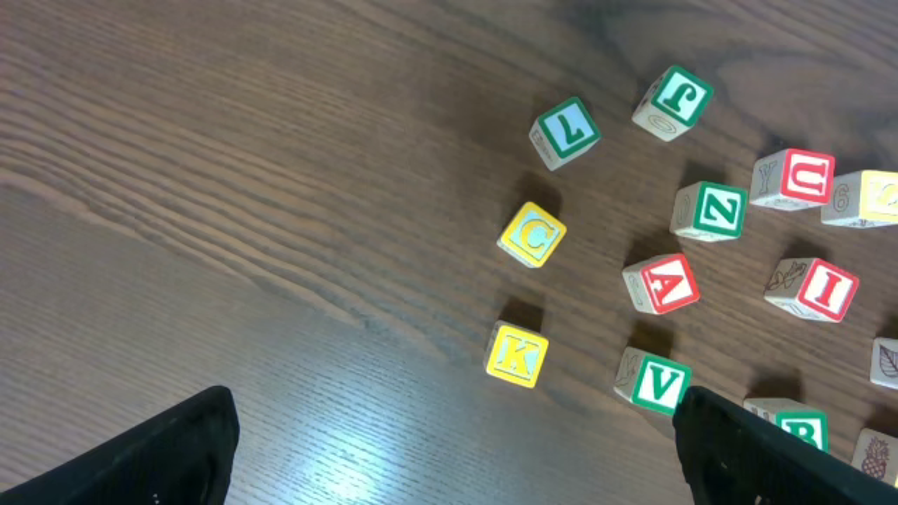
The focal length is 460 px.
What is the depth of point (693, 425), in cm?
8.9
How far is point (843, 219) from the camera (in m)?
0.282
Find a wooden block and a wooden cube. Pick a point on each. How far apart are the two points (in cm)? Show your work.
Wooden block: at (566, 133), depth: about 27.4 cm
Wooden cube: at (811, 288), depth: about 26.8 cm
Gap across the image: about 17.2 cm
Depth gap = 27.4 - 26.8 = 0.6 cm
Total distance = sqrt(gap across the image^2 + depth gap^2) = sqrt(17.2^2 + 0.6^2) = 17.2 cm
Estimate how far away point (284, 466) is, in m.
0.292
